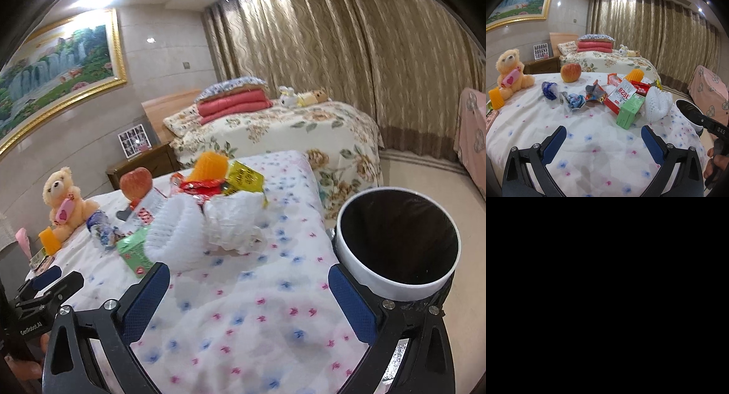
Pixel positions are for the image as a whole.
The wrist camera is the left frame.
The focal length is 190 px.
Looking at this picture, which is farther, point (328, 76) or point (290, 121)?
point (328, 76)

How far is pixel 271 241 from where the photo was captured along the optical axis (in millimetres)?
211

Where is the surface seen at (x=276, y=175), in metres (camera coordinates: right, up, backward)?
(0.063, 0.041, -0.352)

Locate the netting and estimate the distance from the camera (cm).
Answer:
(178, 231), 17.4 cm

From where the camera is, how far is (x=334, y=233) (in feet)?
0.76

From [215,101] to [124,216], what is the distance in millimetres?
1340

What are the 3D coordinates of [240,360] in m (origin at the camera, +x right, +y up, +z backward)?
(-0.002, -0.120, -0.102)

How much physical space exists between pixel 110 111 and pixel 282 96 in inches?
57.49

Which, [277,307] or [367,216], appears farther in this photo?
[367,216]

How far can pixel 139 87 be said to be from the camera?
4.691ft

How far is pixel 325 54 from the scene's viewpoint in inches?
53.40

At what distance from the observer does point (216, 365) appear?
0.327 feet

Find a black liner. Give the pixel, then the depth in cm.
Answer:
(395, 238), 26.3 cm

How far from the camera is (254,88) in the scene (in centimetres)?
129.3

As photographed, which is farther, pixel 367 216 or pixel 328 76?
pixel 328 76

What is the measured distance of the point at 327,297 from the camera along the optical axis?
13.3 centimetres

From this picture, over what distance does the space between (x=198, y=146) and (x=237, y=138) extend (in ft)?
1.19

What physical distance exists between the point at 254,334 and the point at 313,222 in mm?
145

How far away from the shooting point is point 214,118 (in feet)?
4.58
